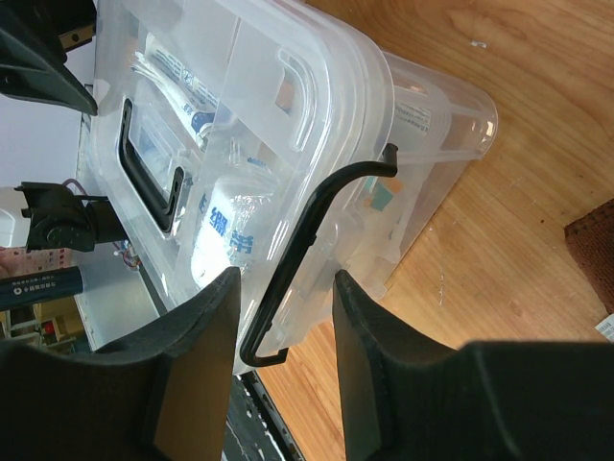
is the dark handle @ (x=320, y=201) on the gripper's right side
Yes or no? yes
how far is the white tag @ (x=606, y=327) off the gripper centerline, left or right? right 14.5 centimetres
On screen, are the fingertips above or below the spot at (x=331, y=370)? above
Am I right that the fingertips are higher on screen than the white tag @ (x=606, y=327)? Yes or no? yes
